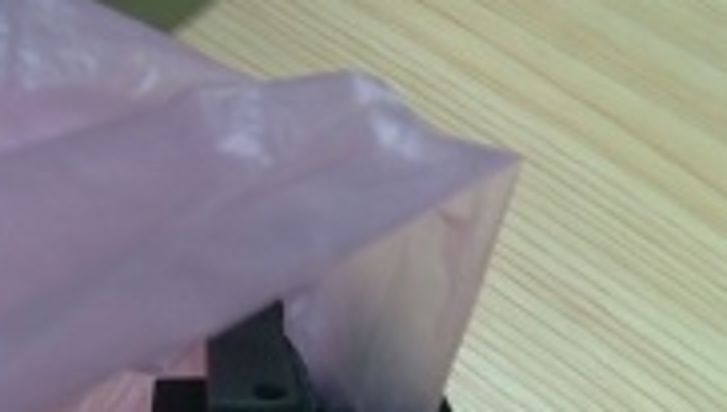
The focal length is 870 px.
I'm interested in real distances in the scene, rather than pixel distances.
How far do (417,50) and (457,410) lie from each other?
83mm

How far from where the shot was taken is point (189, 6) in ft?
0.609

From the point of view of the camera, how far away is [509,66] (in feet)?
0.633

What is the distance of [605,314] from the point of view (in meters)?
0.156

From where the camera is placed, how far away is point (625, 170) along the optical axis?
0.179 meters

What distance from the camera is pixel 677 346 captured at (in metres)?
0.155

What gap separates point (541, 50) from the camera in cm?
19.8

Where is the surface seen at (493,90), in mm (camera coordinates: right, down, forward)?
(25, -23, 187)

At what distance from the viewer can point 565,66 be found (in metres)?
0.196

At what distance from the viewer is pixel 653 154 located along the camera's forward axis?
18.3 cm

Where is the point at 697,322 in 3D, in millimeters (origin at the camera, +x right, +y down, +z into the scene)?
(56, 20, 159)

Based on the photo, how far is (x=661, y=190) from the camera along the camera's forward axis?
0.177m

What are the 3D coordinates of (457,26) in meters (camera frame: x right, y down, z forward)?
(0.019, -0.039, 0.198)
